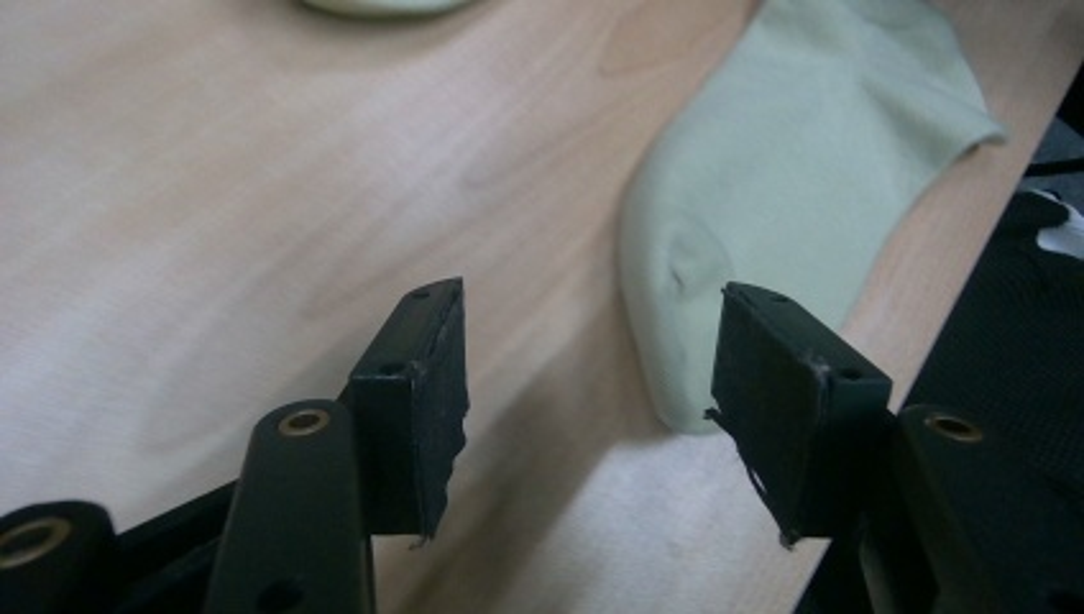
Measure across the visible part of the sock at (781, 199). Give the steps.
Actual span ≈ 7.2 cm
Endpoints: (681, 115), (869, 273)
Span in the image = sqrt((869 - 681)^2 + (273 - 115)^2) = 246 px
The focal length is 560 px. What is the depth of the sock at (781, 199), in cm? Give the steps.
Depth = focal length * actual span / span in the image = 560 * 7.2 / 246 = 16.4 cm
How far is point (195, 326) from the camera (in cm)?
11.7
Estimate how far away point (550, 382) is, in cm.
13.1
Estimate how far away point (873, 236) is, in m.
0.168
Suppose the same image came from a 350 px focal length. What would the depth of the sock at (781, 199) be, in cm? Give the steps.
Depth = focal length * actual span / span in the image = 350 * 7.2 / 246 = 10.2 cm
